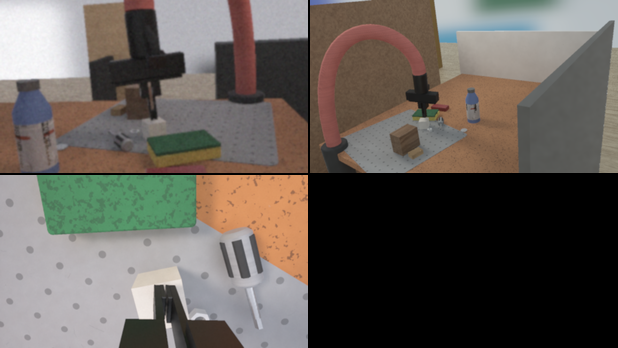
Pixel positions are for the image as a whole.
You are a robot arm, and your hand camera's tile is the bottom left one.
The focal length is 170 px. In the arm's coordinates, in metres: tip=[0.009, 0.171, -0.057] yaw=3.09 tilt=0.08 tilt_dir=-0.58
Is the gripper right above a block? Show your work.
Block: at (147, 288)
Going straight down, the gripper lands at: (163, 291)
Error right in the image ~ -0.011 m
Error up in the image ~ 0.002 m
Image right, in the arm's axes = (cos(yaw), sin(yaw)) = (cos(3.09), sin(3.09)) = (-0.999, 0.052)
Image up, in the arm's axes = (-sin(yaw), cos(yaw)) = (-0.052, -0.999)
Move = error right * image right + error up * image up = -0.011 * (-0.999, 0.052) + 0.002 * (-0.052, -0.999) = (0.011, -0.003) m
Goal = tip + move = (0.009, 0.171) + (0.011, -0.003) = (0.020, 0.168) m
Length of the move = sqrt(0.011**2 + (-0.003)**2) = 0.011 m
Lined up (within 0.02 m)? 0.011 < 0.02, so yes
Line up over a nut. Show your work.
Nut: at (198, 313)
Going straight down, the gripper lands at: (163, 291)
Error right in the image ~ 0.032 m
Error up in the image ~ -0.028 m
Image right, in the arm's axes = (cos(yaw), sin(yaw)) = (cos(3.09), sin(3.09)) = (-0.999, 0.052)
Image up, in the arm's axes = (-sin(yaw), cos(yaw)) = (-0.052, -0.999)
Move = error right * image right + error up * image up = 0.032 * (-0.999, 0.052) + (-0.028) * (-0.052, -0.999) = (-0.031, 0.030) m
Goal = tip + move = (0.009, 0.171) + (-0.031, 0.030) = (-0.022, 0.201) m
Length of the move = sqrt((-0.031)**2 + 0.030**2) = 0.043 m
Lined up before the move (within 0.02 m)? 0.043 >= 0.02, so no
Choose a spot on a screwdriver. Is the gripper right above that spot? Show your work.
Screwdriver: at (244, 265)
Going straight down, the gripper lands at: (163, 291)
Error right in the image ~ 0.055 m
Error up in the image ~ 0.018 m
Image right, in the arm's axes = (cos(yaw), sin(yaw)) = (cos(3.09), sin(3.09)) = (-0.999, 0.052)
Image up, in the arm's axes = (-sin(yaw), cos(yaw)) = (-0.052, -0.999)
Move = error right * image right + error up * image up = 0.055 * (-0.999, 0.052) + 0.018 * (-0.052, -0.999) = (-0.056, -0.015) m
Goal = tip + move = (0.009, 0.171) + (-0.056, -0.015) = (-0.047, 0.156) m
Length of the move = sqrt((-0.056)**2 + (-0.015)**2) = 0.058 m
Lined up (within 0.02 m)? 0.058 >= 0.02, so no
